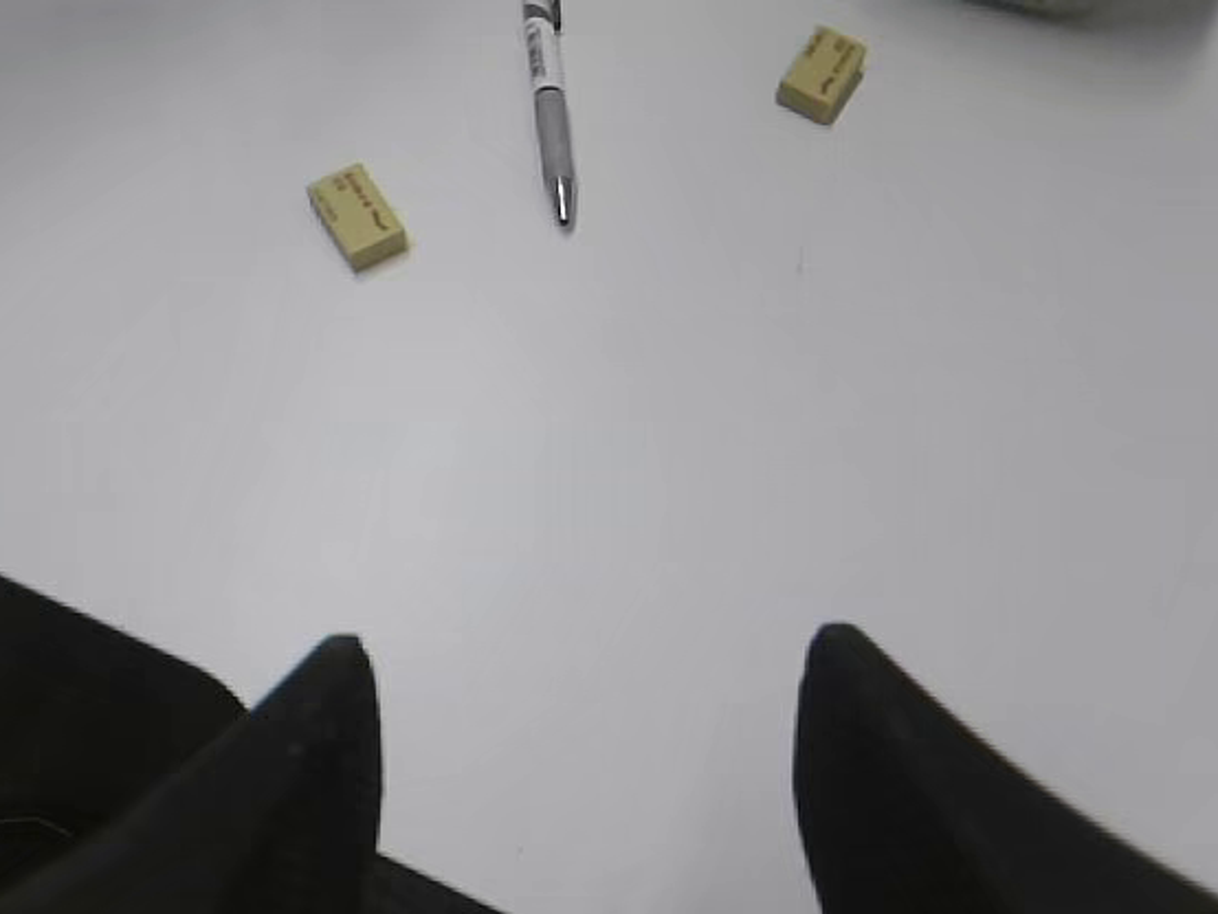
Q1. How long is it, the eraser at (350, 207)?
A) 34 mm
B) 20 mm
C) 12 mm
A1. A

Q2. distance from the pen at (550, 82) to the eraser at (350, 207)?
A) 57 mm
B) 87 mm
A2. B

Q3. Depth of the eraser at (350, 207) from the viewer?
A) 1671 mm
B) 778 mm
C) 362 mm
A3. C

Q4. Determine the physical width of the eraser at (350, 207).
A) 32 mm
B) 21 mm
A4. B

